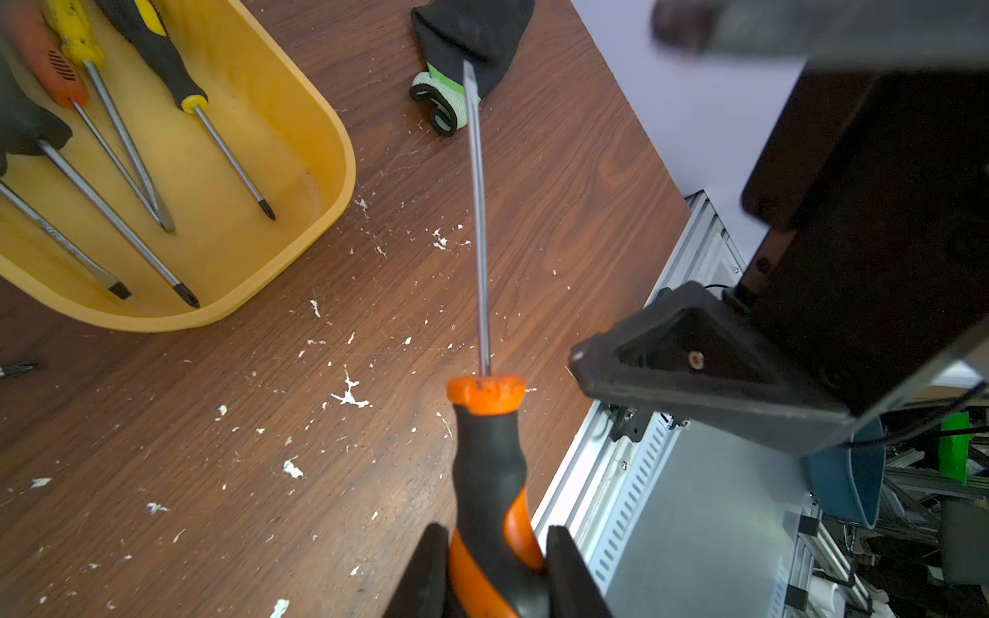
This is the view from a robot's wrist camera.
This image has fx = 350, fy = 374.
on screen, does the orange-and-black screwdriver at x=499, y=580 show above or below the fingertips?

below

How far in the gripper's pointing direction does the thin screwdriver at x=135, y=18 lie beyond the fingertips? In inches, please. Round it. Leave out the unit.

8

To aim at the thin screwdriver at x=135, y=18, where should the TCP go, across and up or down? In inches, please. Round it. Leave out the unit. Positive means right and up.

[-8, +6]

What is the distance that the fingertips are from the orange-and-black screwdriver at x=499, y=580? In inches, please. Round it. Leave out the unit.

1

